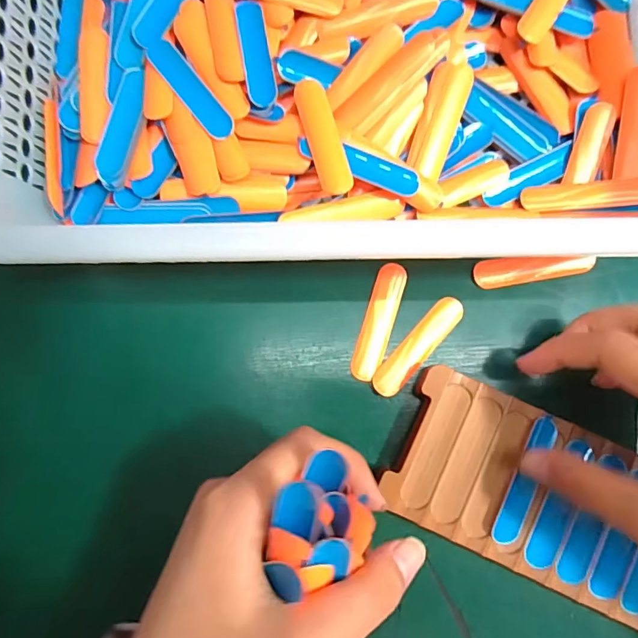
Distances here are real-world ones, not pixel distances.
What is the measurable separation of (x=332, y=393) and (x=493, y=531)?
6.38 inches

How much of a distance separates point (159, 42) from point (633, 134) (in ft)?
0.812

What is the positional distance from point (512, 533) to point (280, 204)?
19.6 centimetres

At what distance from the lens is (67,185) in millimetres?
241

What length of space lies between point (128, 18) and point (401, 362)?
9.04 inches

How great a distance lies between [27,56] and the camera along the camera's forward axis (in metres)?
0.241

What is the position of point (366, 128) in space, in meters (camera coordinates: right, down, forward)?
(0.024, -0.097, 0.248)

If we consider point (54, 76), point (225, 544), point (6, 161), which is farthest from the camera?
point (54, 76)

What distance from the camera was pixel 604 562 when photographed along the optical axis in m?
0.220

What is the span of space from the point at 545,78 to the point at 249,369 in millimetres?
254

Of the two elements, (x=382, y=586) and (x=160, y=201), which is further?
(x=160, y=201)

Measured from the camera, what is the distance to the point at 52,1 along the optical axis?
258mm

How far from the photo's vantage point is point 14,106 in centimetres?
23.1

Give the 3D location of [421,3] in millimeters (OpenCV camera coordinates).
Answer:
(53, -163, 252)

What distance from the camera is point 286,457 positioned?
6.82 inches

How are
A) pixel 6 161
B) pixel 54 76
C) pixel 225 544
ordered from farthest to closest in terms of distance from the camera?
1. pixel 54 76
2. pixel 6 161
3. pixel 225 544

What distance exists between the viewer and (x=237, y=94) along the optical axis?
0.814 ft

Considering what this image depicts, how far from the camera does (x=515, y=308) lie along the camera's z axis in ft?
0.845

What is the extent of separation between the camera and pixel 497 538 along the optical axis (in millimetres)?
223

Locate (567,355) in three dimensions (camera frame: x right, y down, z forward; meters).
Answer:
(0.107, 0.016, 0.205)

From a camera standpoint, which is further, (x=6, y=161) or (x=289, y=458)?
(x=6, y=161)

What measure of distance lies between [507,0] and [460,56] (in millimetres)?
38

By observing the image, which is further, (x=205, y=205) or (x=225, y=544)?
(x=205, y=205)
